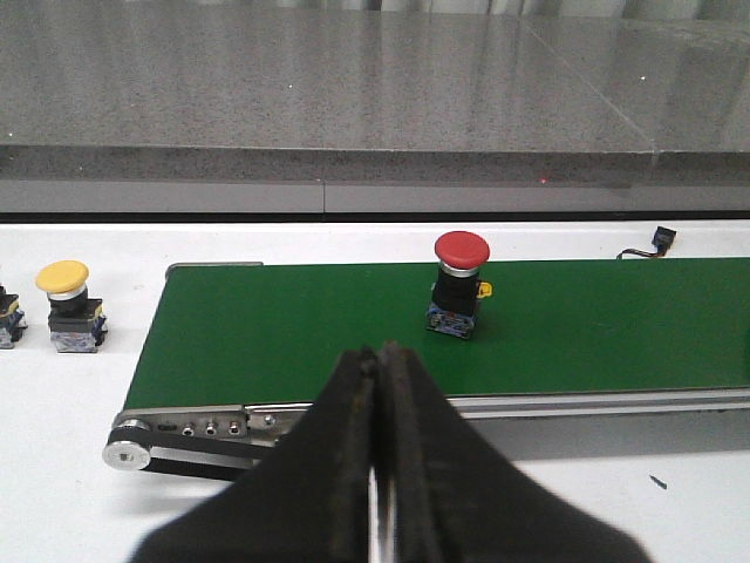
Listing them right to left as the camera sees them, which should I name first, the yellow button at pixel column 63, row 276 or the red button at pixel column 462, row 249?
the red button
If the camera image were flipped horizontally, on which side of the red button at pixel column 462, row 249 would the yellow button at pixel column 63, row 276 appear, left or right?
right
